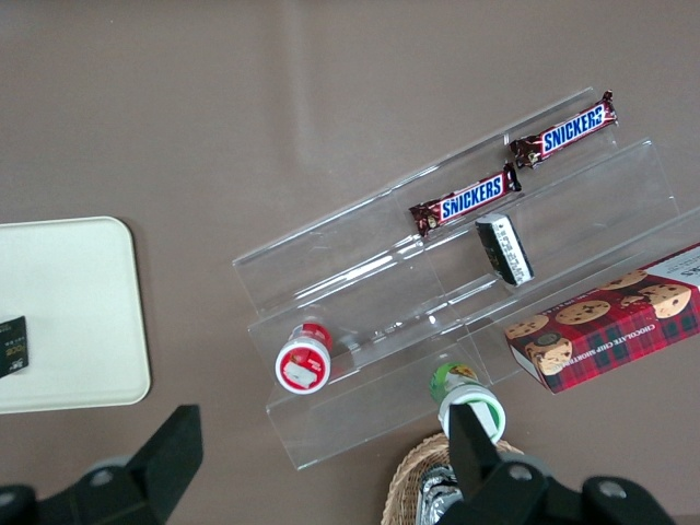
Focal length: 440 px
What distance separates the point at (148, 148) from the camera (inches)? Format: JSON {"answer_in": 22.2}
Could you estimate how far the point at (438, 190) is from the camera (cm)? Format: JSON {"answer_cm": 56.4}
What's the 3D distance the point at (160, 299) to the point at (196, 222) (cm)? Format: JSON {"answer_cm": 11.5}
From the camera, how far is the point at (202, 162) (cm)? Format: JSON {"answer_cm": 56.5}
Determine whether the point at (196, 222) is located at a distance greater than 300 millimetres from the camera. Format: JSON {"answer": true}
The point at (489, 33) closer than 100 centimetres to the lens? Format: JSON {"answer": true}
